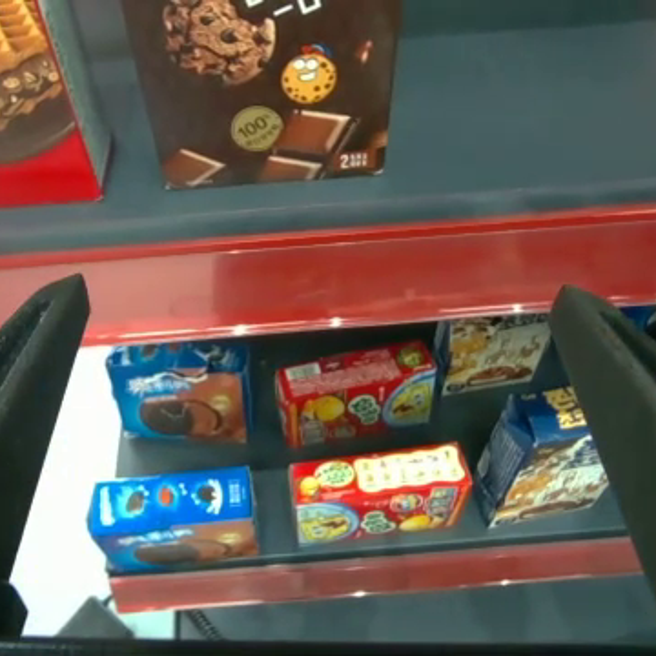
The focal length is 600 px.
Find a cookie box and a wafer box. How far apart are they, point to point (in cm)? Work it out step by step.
Cookie box: at (399, 491), depth ~ 45.5 cm
Wafer box: at (265, 71), depth ~ 18.7 cm
Offset across the image ~ 22.6 cm
Depth offset = 45.5 - 18.7 = 26.8 cm
Straight-line distance = sqrt(offset across the image**2 + depth offset**2) = sqrt(22.6**2 + 26.8**2) = 35.1 cm
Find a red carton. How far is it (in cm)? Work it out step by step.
Position in the image: (350, 394)
Edges: (279, 408), (435, 380)
Span in pixels = sqrt((435 - 279)**2 + (408 - 380)**2) = 158 px
Real span ~ 14.1 cm
Depth = focal length * real span / span in pixels = 600 * 14.1 / 158 = 53.5 cm
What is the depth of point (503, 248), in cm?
21.4
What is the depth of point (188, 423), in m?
0.558
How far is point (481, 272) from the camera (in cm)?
21.9
